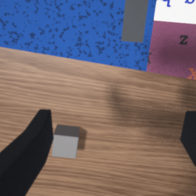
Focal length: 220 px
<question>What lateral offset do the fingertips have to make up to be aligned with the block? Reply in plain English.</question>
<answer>Maybe 5.1 centimetres left.</answer>
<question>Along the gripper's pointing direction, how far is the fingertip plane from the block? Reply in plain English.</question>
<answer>About 10.7 centimetres.</answer>
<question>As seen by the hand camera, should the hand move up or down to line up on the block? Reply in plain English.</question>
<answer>Should be down.</answer>
